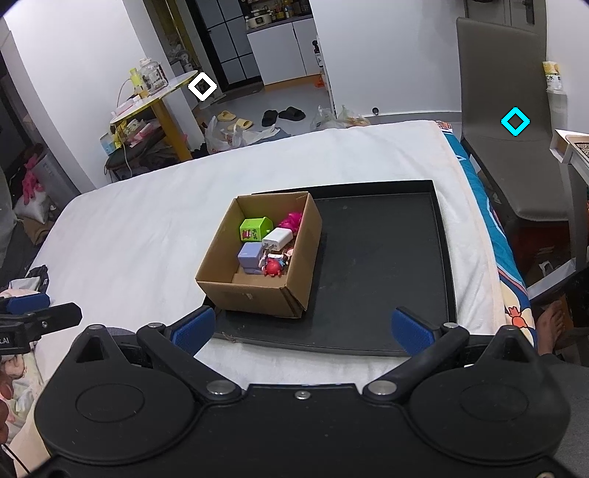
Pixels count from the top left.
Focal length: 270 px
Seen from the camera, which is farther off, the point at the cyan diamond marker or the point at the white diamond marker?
point at the white diamond marker

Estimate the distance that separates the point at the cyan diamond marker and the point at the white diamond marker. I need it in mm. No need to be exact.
3362

